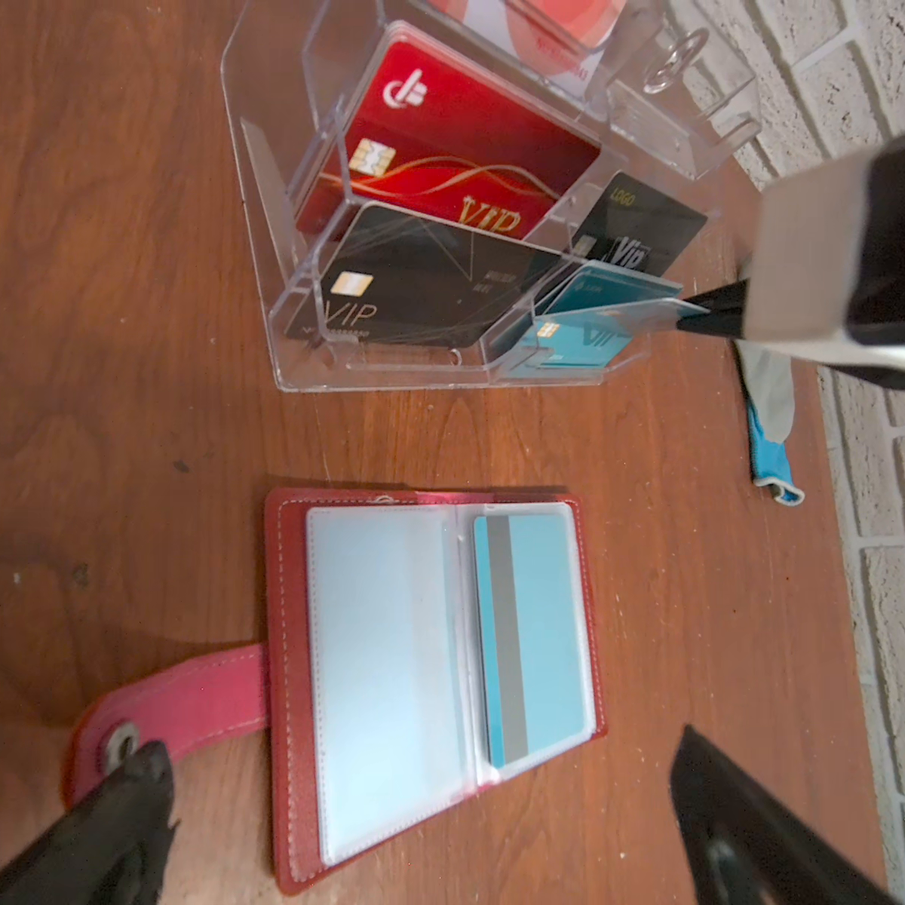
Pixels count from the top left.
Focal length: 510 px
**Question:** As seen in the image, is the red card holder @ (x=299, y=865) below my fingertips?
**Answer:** yes

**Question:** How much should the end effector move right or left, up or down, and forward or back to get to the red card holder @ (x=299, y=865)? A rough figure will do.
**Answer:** 3 centimetres to the left / 6 centimetres down / 2 centimetres forward

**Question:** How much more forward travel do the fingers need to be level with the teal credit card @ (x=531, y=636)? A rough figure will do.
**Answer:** around 9 centimetres

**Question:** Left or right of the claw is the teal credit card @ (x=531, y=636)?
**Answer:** right

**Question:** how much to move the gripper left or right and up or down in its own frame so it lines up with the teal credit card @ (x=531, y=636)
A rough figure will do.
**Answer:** 4 centimetres to the right / 6 centimetres down

